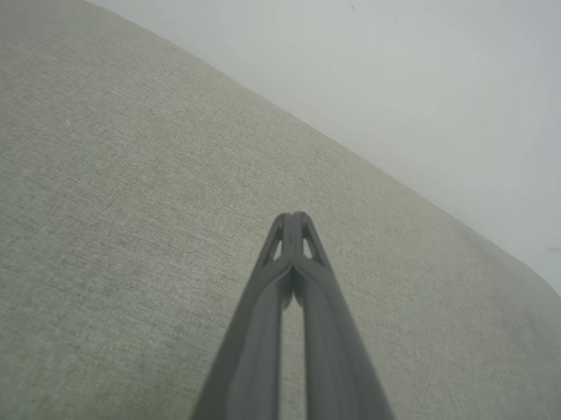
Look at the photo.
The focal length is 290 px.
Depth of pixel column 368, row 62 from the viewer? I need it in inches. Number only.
20.9
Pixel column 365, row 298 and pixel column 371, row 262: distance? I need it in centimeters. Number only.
4.5
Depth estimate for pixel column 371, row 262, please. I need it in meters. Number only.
0.284
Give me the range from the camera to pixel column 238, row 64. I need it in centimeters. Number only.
58.2
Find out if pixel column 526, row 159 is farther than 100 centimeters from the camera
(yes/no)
no
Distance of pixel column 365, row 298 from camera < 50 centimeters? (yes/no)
yes
